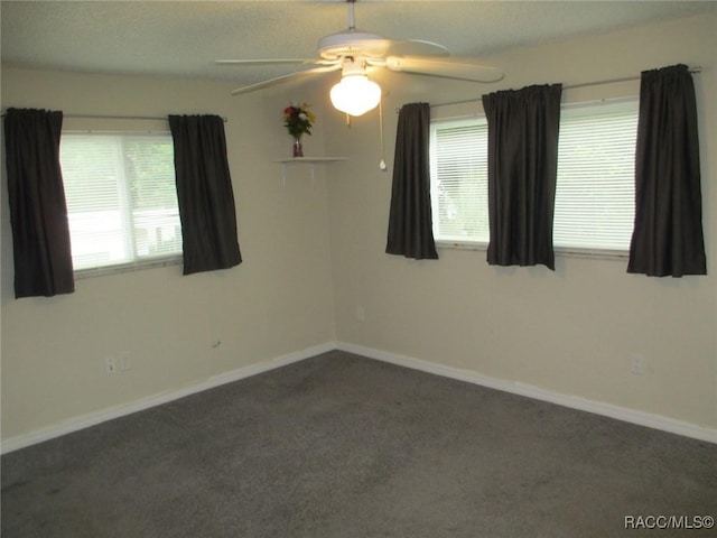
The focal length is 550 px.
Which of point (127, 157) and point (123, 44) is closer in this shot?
point (123, 44)

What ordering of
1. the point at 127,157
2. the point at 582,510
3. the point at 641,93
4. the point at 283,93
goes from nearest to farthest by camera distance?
the point at 582,510, the point at 641,93, the point at 127,157, the point at 283,93

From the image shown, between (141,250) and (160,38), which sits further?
(141,250)

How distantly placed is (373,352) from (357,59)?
10.3ft

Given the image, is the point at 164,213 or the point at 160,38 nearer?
the point at 160,38

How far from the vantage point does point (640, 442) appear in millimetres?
3266

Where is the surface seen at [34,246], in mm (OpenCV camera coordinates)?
(-2055, -146, 3490)

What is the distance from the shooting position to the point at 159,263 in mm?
4141

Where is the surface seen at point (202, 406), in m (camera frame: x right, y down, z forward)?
(-1.17, 1.03, 4.12)

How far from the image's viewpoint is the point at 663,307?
3.32 metres

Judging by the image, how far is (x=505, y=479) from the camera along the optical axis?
296cm

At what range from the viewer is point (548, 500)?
108 inches

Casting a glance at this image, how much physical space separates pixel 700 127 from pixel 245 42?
2.57 meters

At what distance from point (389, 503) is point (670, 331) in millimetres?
1974

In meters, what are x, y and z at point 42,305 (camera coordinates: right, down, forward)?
(-2.08, 0.24, 3.62)

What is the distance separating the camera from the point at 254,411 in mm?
3982

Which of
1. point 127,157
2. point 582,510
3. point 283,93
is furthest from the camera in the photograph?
point 283,93

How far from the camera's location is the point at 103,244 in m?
3.88

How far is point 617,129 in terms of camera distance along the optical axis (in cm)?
337

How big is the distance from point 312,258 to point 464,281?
152 cm

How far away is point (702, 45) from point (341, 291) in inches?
131

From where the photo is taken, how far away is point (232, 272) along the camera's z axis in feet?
15.0

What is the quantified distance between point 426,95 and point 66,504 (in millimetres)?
3530
